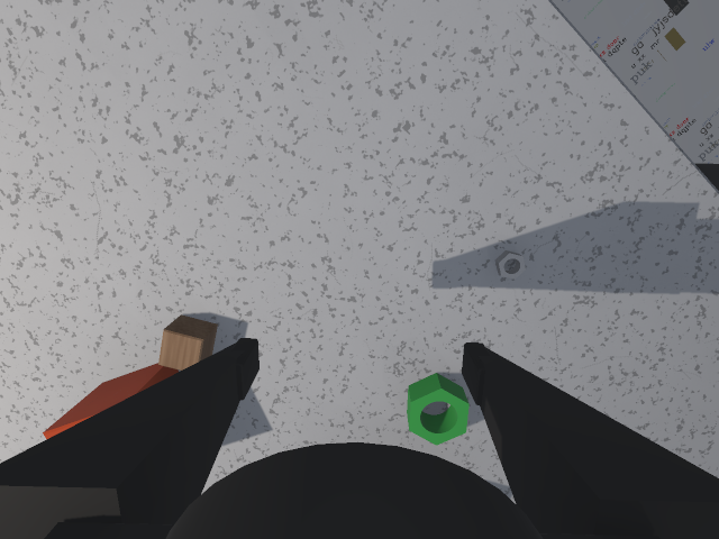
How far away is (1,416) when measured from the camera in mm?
254

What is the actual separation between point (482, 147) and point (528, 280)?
0.075 m

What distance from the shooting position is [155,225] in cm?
21.8

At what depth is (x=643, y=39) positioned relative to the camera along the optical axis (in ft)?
3.114

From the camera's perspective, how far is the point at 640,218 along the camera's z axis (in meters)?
0.208

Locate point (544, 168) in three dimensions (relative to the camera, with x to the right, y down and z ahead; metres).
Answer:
(0.093, -0.051, 0.203)

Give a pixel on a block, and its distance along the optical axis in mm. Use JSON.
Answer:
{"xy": [187, 343], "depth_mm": 212}

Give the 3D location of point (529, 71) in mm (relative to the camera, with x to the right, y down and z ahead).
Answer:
(81, -94, 192)

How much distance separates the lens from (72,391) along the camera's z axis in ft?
0.813

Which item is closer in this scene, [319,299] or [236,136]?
[236,136]

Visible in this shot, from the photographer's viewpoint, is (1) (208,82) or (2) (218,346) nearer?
(1) (208,82)

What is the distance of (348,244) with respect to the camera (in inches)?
8.55

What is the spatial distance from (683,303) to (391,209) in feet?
0.552

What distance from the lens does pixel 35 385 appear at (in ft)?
0.812

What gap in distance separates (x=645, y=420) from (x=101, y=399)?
1.016 feet

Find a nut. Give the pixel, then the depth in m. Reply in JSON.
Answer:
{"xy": [442, 421], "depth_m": 0.237}

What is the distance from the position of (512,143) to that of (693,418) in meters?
0.198

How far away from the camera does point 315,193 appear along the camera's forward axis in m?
0.210
